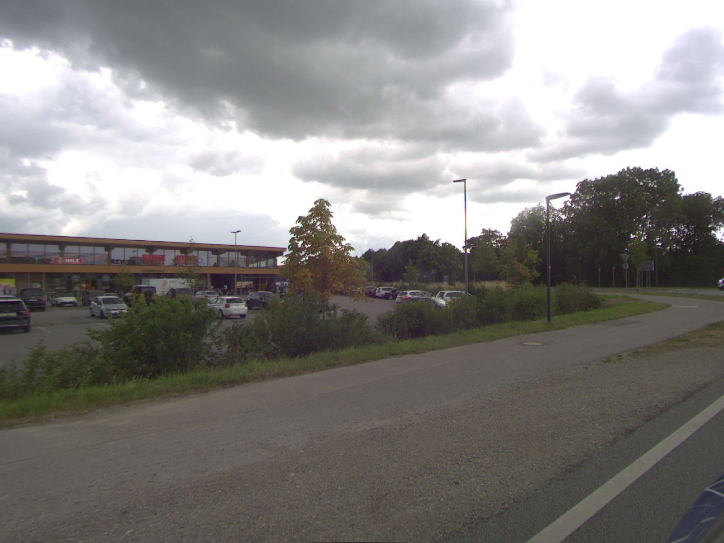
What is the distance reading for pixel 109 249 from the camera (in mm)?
64716

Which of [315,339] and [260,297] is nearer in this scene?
[315,339]

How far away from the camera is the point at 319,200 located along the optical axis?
1563 centimetres

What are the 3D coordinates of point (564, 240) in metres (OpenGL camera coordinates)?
(32.13, 4.70, -71.36)

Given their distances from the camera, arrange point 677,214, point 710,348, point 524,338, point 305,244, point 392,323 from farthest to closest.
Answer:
point 677,214, point 392,323, point 305,244, point 524,338, point 710,348

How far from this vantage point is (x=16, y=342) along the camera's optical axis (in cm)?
1854

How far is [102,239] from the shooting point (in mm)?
62604

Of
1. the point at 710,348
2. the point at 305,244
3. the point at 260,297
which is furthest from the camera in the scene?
the point at 260,297

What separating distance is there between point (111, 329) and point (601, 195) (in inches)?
2633

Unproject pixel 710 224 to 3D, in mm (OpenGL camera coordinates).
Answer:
(50100, 6566, -64980)

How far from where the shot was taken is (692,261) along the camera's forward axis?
59.2 metres

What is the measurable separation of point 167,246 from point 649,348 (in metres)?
71.7

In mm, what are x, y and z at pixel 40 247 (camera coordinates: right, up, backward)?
(-43231, 3118, -60050)

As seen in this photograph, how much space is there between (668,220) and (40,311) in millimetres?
77096

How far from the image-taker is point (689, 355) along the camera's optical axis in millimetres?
8533

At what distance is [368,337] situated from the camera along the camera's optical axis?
14.1 meters

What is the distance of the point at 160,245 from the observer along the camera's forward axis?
70.2 m

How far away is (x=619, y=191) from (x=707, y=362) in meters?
61.8

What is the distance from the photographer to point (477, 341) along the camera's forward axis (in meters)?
11.1

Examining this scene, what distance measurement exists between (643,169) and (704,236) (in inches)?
517

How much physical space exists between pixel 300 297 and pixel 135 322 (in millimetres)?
4603

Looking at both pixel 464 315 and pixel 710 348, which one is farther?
pixel 464 315

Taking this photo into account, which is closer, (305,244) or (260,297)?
(305,244)
